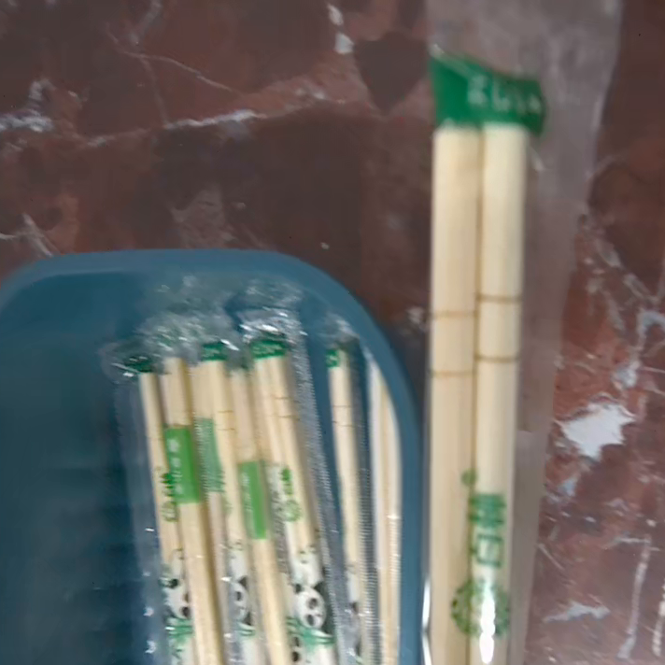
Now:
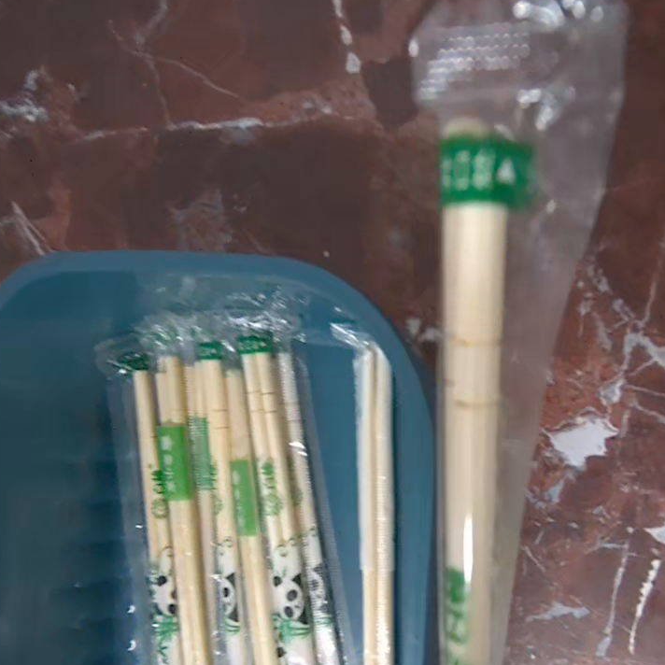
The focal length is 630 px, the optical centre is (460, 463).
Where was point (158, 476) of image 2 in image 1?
[166, 479]
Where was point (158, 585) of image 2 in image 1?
[171, 588]
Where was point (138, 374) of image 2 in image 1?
[144, 377]
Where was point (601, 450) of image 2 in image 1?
[617, 438]
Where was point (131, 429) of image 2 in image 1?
[138, 432]
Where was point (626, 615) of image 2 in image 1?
[649, 614]
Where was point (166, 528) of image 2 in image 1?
[177, 531]
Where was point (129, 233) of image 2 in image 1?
[134, 237]
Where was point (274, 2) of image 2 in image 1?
out of view
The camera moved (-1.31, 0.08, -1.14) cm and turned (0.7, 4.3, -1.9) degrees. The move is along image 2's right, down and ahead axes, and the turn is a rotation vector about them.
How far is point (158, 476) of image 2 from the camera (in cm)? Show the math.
Match in image 1: (166, 479)
Lens distortion: small
With the camera's turn undone = (166, 479) rotated by (-0.7, -4.3, 1.9) degrees = (106, 477)
Parallax in x = 106 - 158 = -52 px
Pixels from centre = 106 - 460 = -354 px
Depth = (focal length · move right - pixels from centre · move ahead) / parallax = (630 · (-1.31) - (-354) · (-1.14)) / (-52) = (-825.3 - 403.56) / (-52) = -1228.86 / (-52) = 23.6 cm
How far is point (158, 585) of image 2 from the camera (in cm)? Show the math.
Match in image 1: (171, 588)
Lens distortion: small, but non-square pixels can throw off triangulation
Depth by eye ≈ 24.9 cm
